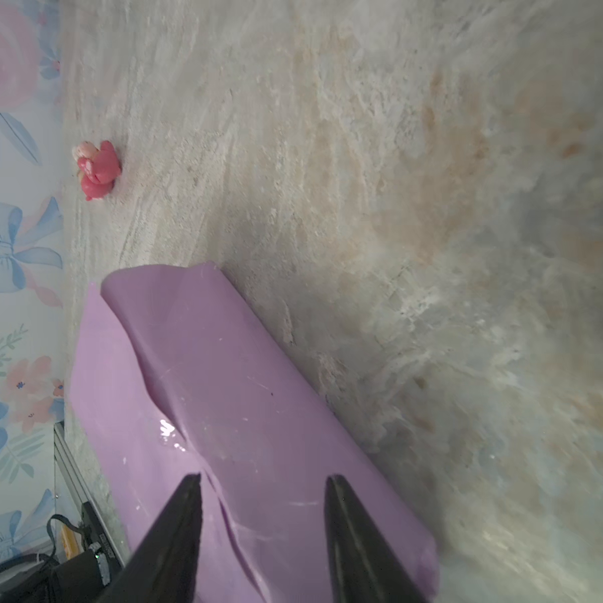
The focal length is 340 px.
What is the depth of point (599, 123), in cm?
10.4
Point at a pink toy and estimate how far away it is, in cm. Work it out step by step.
Location: (99, 166)
Endpoints: (79, 173), (119, 162)
Apparent span = √((119 − 79)² + (173 − 162)²) = 41 px
True span ≈ 4.1 cm
Distance from the camera = focal length × true span / apparent span = 340 × 4.1 / 41 = 34.0 cm
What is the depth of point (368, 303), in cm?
16.6
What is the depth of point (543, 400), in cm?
11.9
